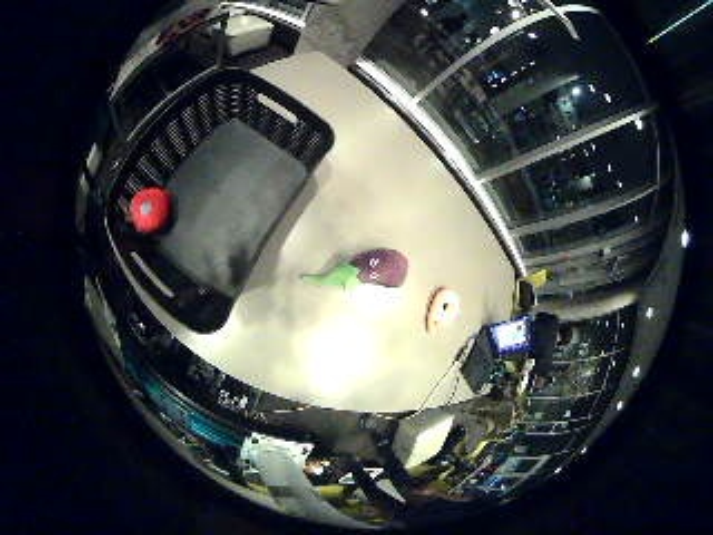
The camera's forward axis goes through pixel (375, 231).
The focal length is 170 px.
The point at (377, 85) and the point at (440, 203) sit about 140.1 centimetres from each other.
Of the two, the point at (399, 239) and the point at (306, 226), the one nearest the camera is the point at (306, 226).
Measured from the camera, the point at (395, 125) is 60.0 centimetres away.
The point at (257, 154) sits 29.9 centimetres from the camera.
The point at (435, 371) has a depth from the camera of 43.2 centimetres.
